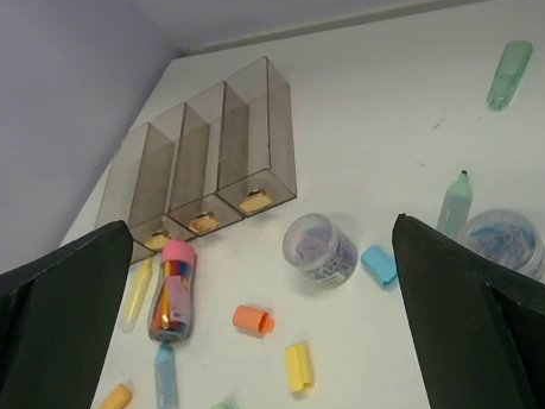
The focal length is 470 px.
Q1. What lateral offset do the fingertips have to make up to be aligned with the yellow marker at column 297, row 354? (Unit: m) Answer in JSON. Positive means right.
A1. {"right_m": 0.024}

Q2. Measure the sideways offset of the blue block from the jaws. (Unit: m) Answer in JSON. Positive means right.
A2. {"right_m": 0.100}

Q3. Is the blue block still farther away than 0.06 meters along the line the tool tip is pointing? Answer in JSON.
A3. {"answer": true}

